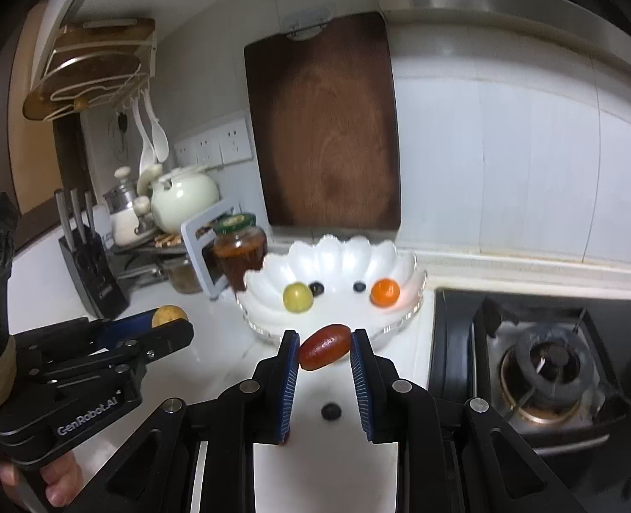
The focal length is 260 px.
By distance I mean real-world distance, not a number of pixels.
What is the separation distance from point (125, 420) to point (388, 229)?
0.523m

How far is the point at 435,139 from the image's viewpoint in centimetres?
36.1

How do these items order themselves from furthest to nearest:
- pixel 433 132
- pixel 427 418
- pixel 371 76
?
pixel 433 132 > pixel 371 76 > pixel 427 418

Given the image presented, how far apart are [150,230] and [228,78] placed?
385mm

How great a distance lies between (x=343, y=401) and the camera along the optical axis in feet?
0.872

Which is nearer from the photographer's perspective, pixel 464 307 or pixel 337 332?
pixel 337 332

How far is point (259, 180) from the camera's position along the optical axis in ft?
1.739

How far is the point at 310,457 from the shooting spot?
20.6 cm

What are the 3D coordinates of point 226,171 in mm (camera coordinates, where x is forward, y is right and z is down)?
(553, -204, -195)

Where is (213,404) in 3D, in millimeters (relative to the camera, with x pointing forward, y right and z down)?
(72, -34, 48)

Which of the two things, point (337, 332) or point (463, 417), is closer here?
point (463, 417)

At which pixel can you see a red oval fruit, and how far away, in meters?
(324, 347), 0.117 meters

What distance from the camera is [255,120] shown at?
0.439m

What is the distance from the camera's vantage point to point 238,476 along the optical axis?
0.042 metres

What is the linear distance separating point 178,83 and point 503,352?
33.06 inches

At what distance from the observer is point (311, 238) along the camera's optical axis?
1.813ft

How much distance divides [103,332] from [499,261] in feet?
1.780

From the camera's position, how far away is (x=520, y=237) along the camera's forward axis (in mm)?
366
